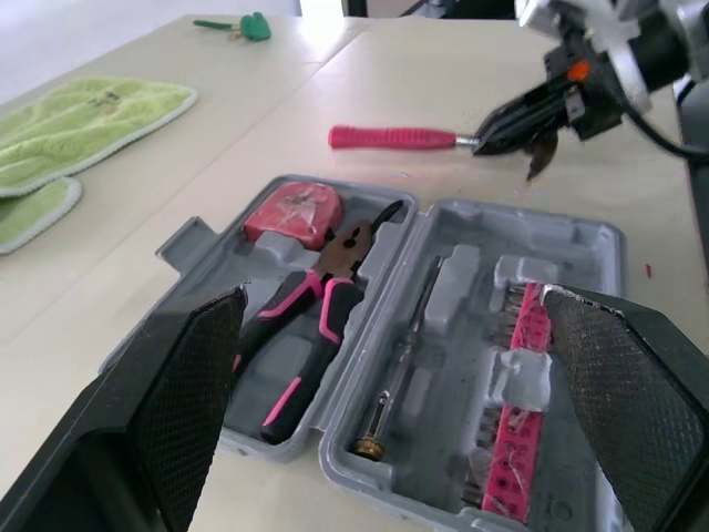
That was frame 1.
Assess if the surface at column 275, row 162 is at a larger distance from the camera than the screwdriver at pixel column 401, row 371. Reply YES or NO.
YES
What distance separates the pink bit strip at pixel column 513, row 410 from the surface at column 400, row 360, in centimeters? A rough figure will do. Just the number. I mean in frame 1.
6
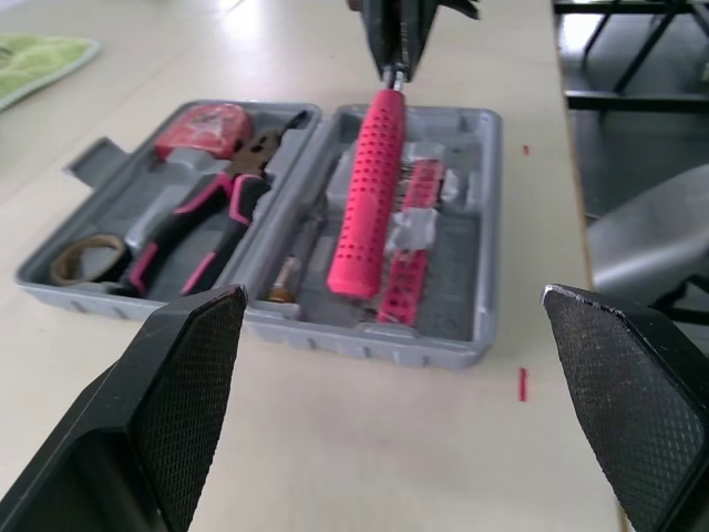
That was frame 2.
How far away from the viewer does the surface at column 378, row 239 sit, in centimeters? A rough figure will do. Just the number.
18
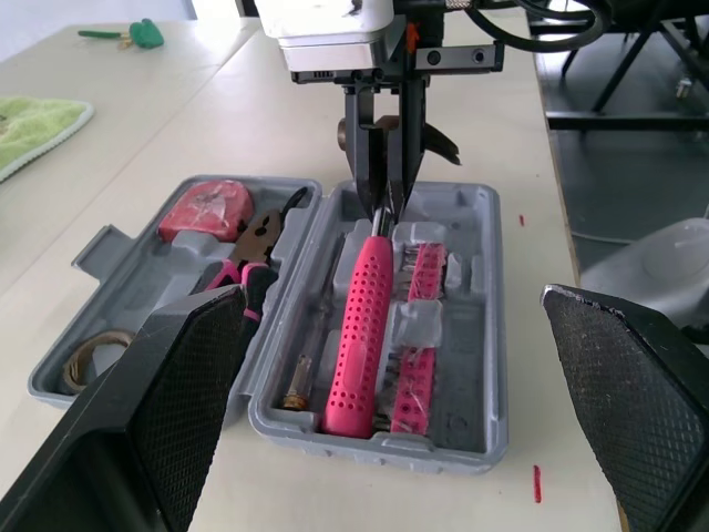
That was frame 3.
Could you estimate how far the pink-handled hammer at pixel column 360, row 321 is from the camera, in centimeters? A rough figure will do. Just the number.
22
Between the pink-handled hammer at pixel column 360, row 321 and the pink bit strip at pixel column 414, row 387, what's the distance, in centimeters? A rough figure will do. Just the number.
4
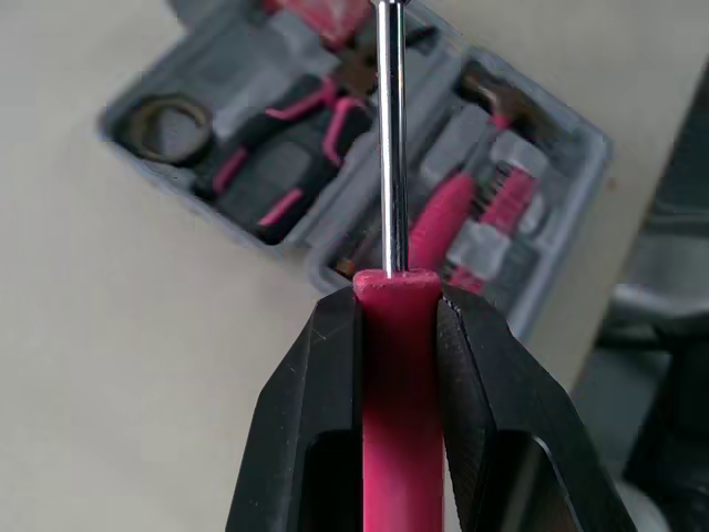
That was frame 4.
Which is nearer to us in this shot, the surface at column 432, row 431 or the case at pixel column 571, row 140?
surface at column 432, row 431
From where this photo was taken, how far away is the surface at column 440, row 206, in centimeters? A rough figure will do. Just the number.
25
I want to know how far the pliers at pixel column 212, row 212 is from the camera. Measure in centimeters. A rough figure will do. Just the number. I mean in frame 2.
26
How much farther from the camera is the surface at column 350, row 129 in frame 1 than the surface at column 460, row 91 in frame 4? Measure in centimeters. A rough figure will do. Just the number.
10
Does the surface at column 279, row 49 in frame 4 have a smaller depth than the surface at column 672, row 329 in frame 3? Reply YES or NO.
NO
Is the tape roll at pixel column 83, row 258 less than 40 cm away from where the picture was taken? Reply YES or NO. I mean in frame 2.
YES
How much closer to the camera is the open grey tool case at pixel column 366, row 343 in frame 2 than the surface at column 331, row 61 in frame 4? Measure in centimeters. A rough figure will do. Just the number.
9
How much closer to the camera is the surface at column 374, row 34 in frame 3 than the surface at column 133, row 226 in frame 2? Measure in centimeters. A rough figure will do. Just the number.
11
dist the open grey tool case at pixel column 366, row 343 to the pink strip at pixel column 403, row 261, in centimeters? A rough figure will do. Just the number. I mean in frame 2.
5
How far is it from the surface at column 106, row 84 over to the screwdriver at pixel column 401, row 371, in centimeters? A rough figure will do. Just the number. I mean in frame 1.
54
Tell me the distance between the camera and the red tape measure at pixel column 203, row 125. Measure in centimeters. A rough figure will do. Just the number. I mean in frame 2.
31
